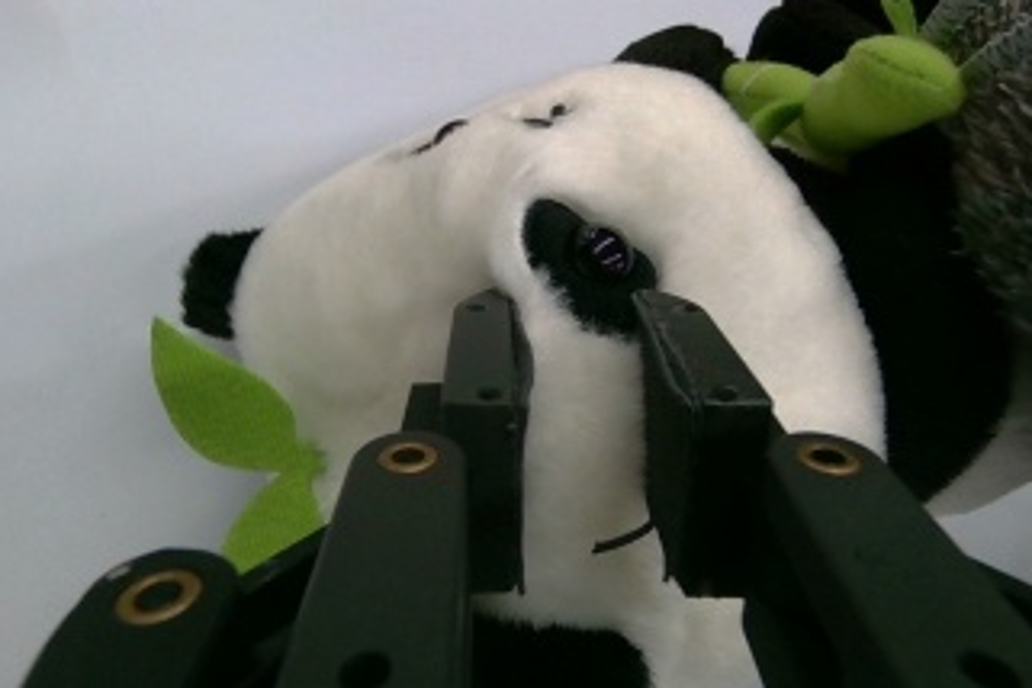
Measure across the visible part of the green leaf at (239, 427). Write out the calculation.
Physical size ≈ 2.3 cm
Opposite edges: (193, 447), (288, 407)
Apparent size = sqrt((288 - 193)^2 + (447 - 407)^2) = 103 px
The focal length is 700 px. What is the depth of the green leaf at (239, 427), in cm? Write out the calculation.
Distance = focal length * physical size / apparent size = 700 * 2.3 / 103 = 15.6 cm
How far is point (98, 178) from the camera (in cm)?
19.5
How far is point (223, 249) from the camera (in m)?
0.176
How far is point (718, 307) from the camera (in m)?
0.112
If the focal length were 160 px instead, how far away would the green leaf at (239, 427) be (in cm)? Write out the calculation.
Distance = focal length * physical size / apparent size = 160 * 2.3 / 103 = 3.6 cm
